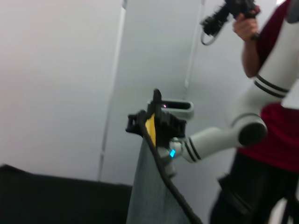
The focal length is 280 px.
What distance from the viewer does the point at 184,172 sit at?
1451mm

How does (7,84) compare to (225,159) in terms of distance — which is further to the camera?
(225,159)

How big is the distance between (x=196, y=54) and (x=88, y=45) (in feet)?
2.476

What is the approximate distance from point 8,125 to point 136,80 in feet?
2.412

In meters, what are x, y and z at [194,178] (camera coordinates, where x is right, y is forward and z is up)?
(0.236, 1.397, -0.318)

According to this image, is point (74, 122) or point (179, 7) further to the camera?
point (179, 7)

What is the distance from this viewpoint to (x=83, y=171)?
0.938 meters

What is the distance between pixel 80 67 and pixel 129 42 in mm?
612

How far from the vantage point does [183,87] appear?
5.063ft

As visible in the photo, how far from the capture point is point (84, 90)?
2.906 ft

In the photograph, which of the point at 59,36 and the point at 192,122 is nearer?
the point at 59,36

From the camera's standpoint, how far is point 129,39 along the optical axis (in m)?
1.427

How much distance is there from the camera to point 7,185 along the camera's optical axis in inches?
32.01

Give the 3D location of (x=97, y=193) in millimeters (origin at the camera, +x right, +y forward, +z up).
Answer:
(-145, 837, -235)

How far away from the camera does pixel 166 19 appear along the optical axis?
1.453 m

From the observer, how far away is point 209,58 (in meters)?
1.457

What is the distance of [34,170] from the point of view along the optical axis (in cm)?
91.1

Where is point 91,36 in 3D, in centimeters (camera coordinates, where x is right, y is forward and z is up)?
(-16.7, 86.0, 23.2)

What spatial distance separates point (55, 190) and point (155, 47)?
2.981ft

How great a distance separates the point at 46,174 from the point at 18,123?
0.186 meters

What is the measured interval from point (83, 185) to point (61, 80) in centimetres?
32.8
